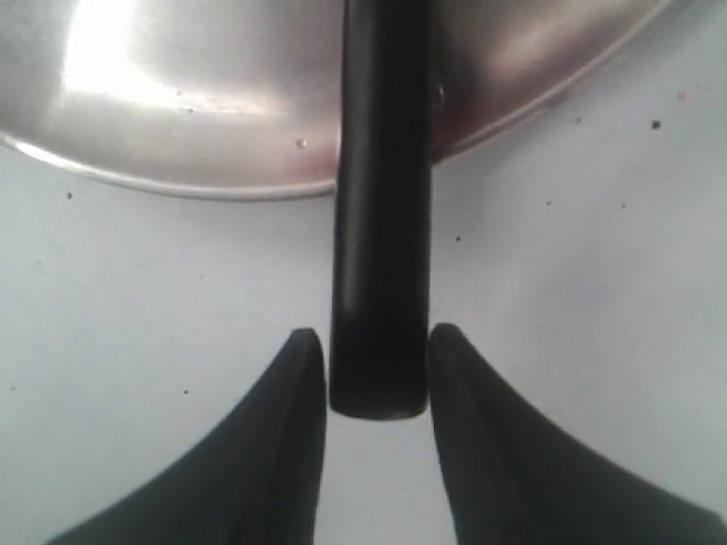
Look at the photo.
> In the wrist view, how should the gripper be shifted to sit in line with the plate located at (x=206, y=126)? Measure in centimetres. Return JSON. Use signs: + is right and up.
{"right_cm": -4.2, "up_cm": 5.1}
> Moving forward 2cm along where it's aimed, does the hand stay short of the plate located at (x=206, y=126)? Return JSON.
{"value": true}
